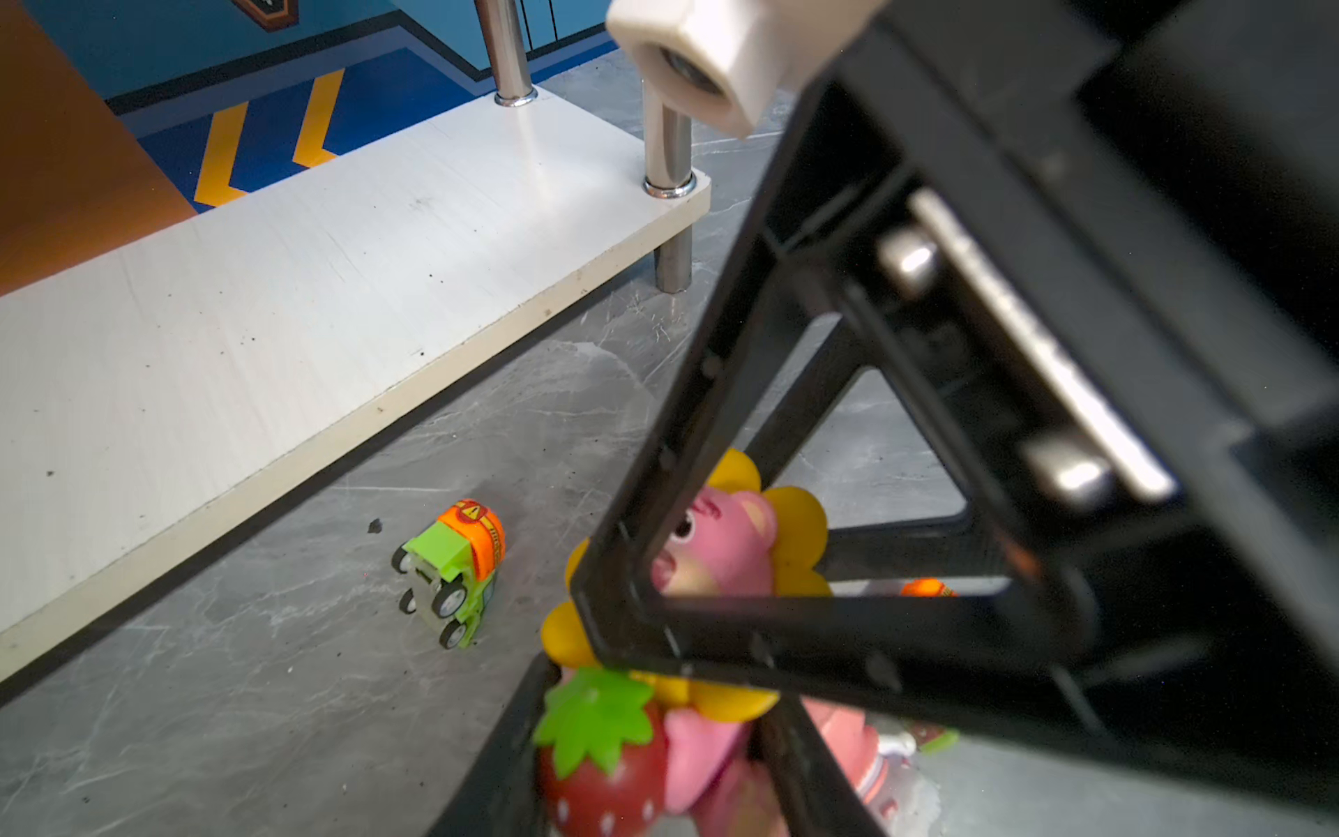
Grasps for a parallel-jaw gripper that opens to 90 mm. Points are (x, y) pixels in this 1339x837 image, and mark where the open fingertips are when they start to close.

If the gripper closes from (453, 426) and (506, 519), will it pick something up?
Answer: No

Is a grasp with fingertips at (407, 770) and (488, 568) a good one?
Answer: No

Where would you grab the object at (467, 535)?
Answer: [[408, 525], [521, 650]]

